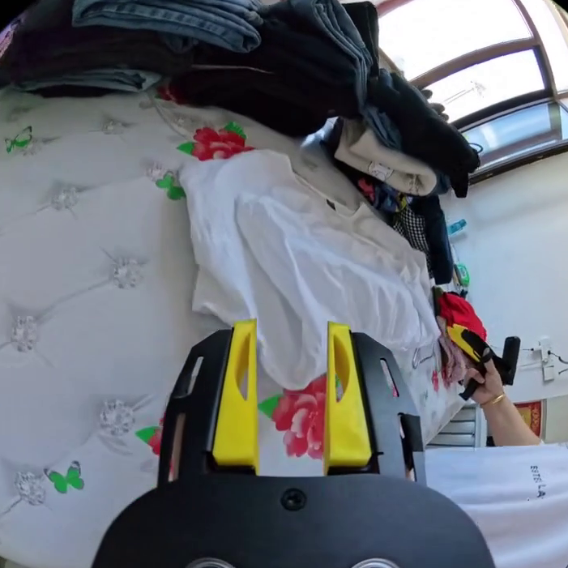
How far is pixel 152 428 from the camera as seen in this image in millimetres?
183

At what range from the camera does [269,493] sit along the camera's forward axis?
4.0 cm

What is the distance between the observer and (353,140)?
1.864 feet

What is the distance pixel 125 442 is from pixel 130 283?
0.559 ft

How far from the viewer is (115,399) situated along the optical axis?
173 millimetres

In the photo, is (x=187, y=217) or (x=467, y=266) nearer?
(x=187, y=217)

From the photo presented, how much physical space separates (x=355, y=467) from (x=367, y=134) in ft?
2.262

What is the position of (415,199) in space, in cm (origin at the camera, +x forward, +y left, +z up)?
(73.1, -46.7, 32.5)

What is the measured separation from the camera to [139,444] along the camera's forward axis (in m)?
0.167

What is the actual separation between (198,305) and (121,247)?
119 mm

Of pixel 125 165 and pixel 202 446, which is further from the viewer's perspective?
pixel 125 165

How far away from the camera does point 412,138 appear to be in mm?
483

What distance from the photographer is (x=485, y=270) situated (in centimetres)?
163.6

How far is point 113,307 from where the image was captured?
0.207m

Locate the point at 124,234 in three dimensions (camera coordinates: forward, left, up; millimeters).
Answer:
(240, 193, 67)

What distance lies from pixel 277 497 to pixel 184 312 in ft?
0.809

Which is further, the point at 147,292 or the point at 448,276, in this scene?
the point at 448,276
